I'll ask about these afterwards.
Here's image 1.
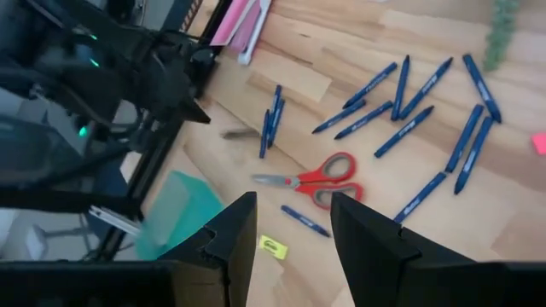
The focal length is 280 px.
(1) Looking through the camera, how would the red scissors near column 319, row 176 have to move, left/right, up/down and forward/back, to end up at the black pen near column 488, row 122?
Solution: 15.8 cm right, 6.3 cm up, 10.6 cm back
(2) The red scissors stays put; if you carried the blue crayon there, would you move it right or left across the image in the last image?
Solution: Left
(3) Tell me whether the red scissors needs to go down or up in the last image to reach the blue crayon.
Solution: Up
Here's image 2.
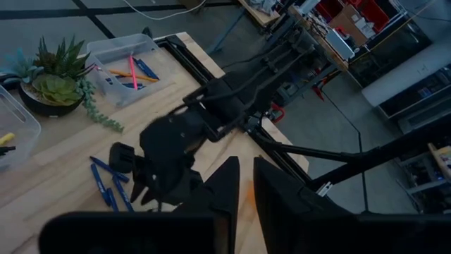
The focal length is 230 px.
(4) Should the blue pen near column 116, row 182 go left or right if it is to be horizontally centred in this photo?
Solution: Right
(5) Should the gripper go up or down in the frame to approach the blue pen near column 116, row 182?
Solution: Down
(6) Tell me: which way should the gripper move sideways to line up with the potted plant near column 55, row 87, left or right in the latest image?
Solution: Left
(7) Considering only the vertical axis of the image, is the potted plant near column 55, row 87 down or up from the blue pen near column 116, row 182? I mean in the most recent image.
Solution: Up
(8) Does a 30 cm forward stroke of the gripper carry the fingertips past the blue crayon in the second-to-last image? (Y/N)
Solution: Y
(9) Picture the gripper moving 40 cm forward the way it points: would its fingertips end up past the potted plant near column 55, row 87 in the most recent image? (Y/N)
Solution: Y
